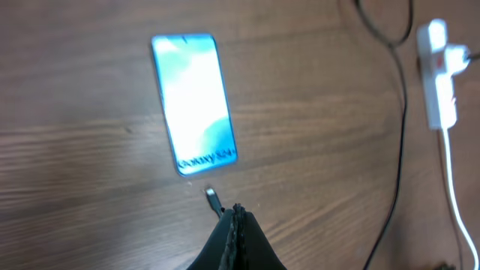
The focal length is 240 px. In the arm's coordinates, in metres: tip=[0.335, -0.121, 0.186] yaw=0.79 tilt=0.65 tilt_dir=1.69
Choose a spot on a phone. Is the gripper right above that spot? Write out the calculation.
Phone: pixel (185, 55)
Going straight down, the gripper lands at: (164, 171)
Offset right in the picture ≈ 0.018 m
Offset up in the picture ≈ 0.131 m
Picture right, in the arm's axes = (cos(yaw), sin(yaw)) = (cos(0.79), sin(0.79)) = (0.704, 0.710)
Picture up, in the arm's axes = (-sin(yaw), cos(yaw)) = (-0.710, 0.704)
Move = offset right × picture right + offset up × picture up = 0.018 × (0.704, 0.710) + 0.131 × (-0.710, 0.704) = (-0.080, 0.105) m
Goal = tip + move = (0.335, -0.121) + (-0.080, 0.105) = (0.255, -0.016) m
Length of the move = √((-0.080)² + 0.105²) = 0.132 m
Lined up (within 0.02 m)? 0.132 ≥ 0.02, so no
